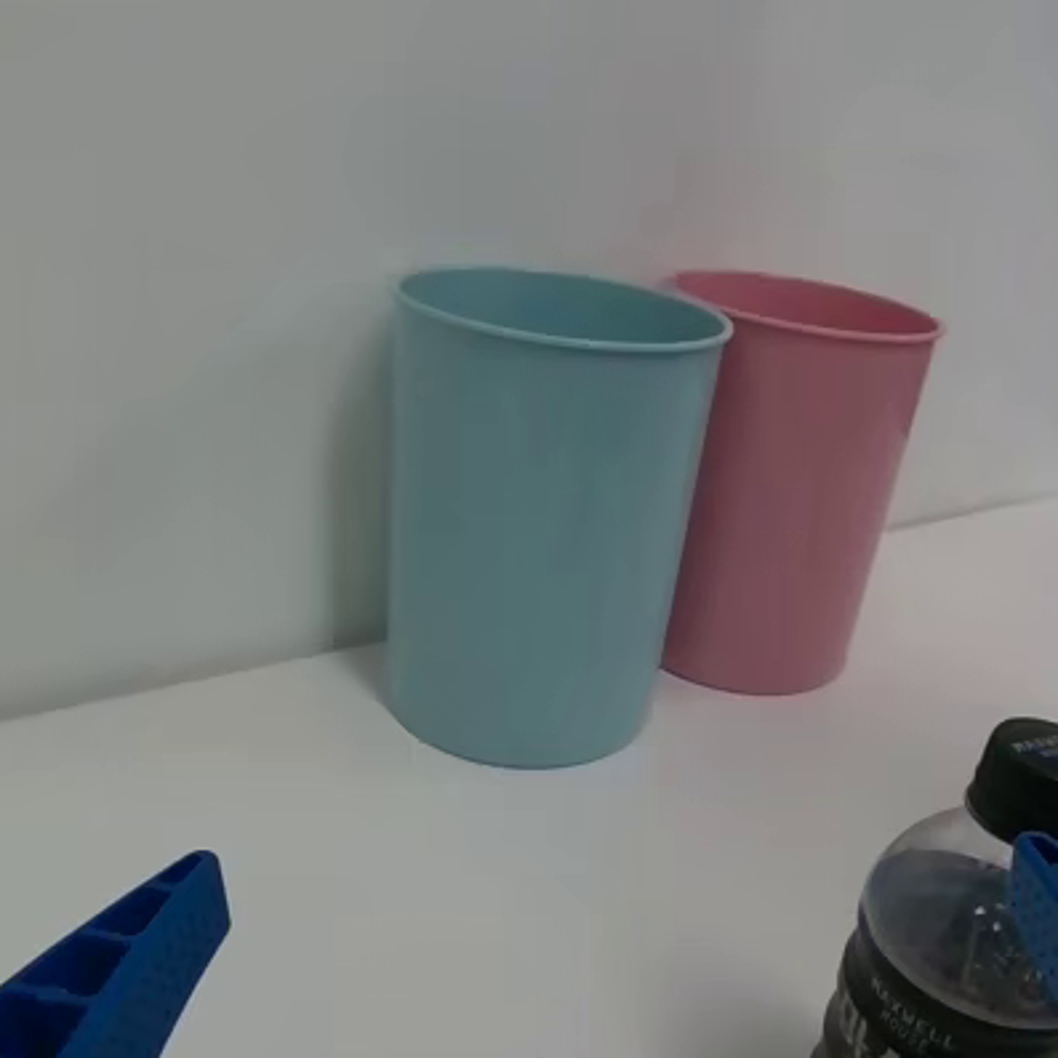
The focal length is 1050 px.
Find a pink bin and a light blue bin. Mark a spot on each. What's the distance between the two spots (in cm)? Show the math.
Pink bin: pixel (795, 481), depth ≈ 56.9 cm
Light blue bin: pixel (544, 513), depth ≈ 47.2 cm
Difference in the image plane ≈ 13.0 cm
Depth difference = 56.9 - 47.2 = 9.7 cm
Total distance = √(difference in the image plane² + depth difference²) = √(13.0² + 9.7²) = 16.2 cm
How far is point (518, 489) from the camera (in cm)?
46.7
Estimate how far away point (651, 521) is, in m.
0.50
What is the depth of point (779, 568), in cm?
59.2
